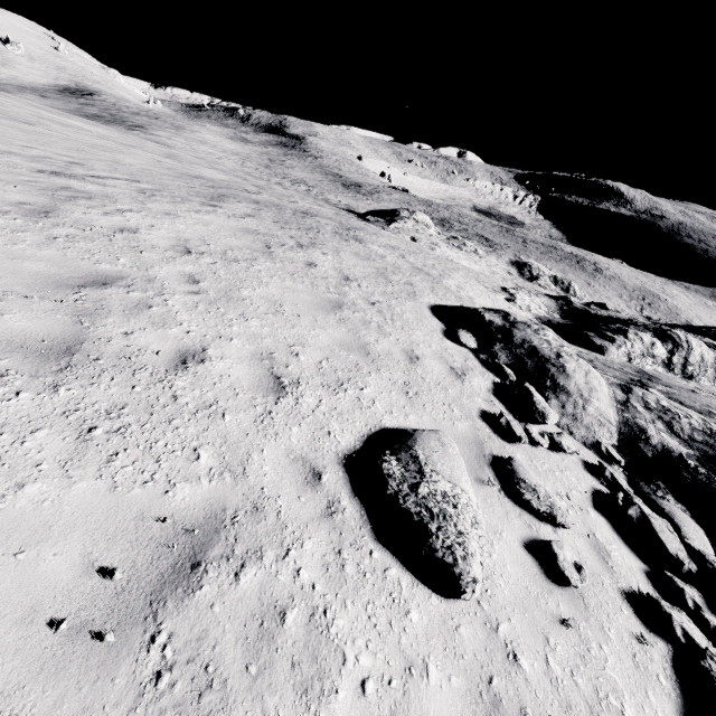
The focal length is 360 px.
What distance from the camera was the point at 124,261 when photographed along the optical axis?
5.70 meters

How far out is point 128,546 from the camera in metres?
2.51

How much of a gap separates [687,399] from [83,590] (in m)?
15.2

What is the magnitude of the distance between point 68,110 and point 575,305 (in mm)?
71463

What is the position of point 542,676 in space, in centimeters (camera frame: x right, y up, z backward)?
(159, -274, -309)

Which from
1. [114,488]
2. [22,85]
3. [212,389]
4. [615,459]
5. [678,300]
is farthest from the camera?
[22,85]

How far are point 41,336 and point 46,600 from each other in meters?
2.69

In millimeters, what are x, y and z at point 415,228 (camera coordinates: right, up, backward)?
(5059, 11347, -31438)

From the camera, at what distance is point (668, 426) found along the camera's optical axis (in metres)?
8.77

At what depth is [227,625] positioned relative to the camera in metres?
2.39

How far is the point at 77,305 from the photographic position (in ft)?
14.2

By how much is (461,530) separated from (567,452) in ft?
14.0

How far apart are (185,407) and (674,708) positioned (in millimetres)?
5641

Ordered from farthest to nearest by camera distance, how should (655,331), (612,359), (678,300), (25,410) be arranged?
(678,300), (655,331), (612,359), (25,410)

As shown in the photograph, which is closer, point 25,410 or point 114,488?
point 114,488

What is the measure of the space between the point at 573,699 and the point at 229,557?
10.4 ft

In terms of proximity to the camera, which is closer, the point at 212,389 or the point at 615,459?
the point at 212,389

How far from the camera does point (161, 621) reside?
2.26m

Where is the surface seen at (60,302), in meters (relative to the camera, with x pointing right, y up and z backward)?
(-3.46, 0.65, -4.18)

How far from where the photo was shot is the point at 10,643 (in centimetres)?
192

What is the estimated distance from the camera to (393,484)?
12.5ft

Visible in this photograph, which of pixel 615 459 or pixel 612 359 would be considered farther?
pixel 612 359

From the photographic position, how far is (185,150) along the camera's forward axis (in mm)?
36188
